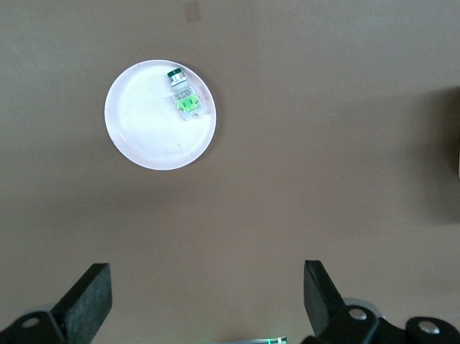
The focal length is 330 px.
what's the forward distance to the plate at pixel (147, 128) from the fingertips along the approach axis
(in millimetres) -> The plate at pixel (147, 128): 405 mm.
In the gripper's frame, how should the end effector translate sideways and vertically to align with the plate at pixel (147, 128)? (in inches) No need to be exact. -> It's 5 in to the left and 2 in up in the gripper's frame.
